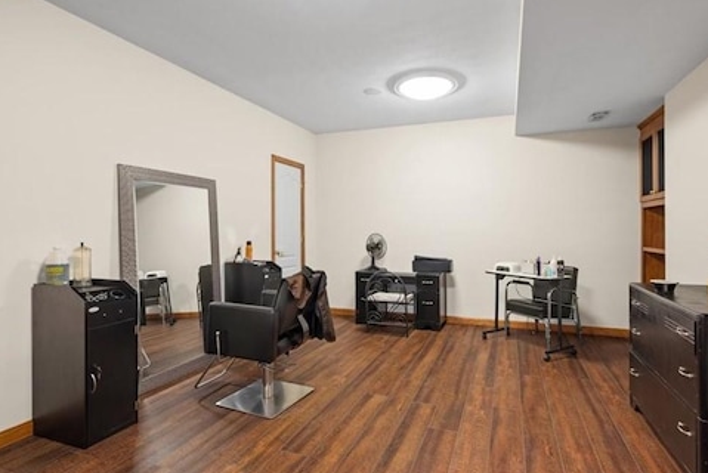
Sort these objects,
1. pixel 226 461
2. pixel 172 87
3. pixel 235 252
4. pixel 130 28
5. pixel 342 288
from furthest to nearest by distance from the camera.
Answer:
1. pixel 342 288
2. pixel 235 252
3. pixel 172 87
4. pixel 130 28
5. pixel 226 461

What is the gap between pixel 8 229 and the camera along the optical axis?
2.24m

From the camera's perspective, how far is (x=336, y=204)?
5.43 meters

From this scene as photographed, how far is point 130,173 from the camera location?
285 centimetres

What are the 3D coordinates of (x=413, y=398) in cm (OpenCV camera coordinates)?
(45, 120, 273)

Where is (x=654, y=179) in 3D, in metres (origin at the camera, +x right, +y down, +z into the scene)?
(2.99, -0.56, 3.50)

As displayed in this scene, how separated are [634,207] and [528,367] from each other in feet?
7.49

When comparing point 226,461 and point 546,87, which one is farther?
point 546,87

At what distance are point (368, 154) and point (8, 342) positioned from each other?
4.10m

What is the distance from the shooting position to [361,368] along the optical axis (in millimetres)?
3337

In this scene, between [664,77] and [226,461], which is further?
[664,77]

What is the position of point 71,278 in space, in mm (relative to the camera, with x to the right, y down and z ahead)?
(-1788, 268, 2478)

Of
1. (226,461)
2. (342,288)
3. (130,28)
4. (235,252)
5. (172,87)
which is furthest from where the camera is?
(342,288)

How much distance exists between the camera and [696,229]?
2533 mm

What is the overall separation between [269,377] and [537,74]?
3.02 m

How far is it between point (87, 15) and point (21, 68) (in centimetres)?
56

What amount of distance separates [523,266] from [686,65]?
240cm

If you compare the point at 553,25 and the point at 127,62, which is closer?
the point at 553,25

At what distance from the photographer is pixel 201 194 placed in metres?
3.48

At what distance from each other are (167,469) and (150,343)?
1285 mm

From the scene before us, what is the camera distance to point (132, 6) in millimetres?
2402

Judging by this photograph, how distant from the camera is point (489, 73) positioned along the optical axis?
3229 millimetres

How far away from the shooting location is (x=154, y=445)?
7.24 ft
